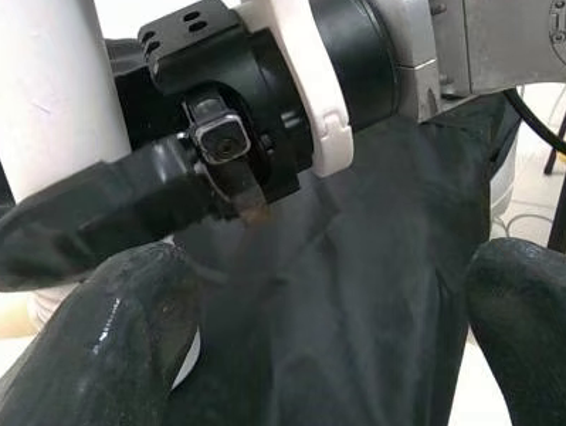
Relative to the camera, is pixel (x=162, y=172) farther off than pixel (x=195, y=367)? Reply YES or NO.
NO
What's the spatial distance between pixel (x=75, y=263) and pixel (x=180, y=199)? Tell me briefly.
Taking depth into account, pixel (x=75, y=263) and pixel (x=180, y=199) are 32 millimeters apart.
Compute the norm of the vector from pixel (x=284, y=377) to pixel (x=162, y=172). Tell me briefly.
Pixel (x=162, y=172) lies at a distance from pixel (x=284, y=377) of about 111 millimeters.
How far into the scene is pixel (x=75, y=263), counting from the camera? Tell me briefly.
From the lens, pixel (x=75, y=263) is about 149 millimeters away.
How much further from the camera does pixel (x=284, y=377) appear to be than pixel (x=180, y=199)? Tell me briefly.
Seen from the camera, pixel (x=284, y=377) lies further off than pixel (x=180, y=199) by about 74 millimeters.
